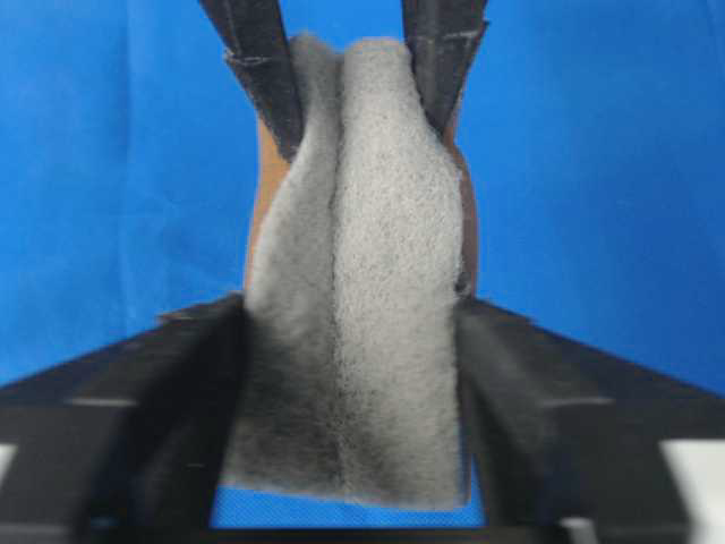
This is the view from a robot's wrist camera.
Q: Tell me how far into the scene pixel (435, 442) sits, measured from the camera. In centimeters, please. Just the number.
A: 15.2
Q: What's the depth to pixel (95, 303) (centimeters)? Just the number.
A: 32.6
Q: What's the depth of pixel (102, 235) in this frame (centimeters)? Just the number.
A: 34.1
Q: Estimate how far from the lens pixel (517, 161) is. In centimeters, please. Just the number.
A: 34.1
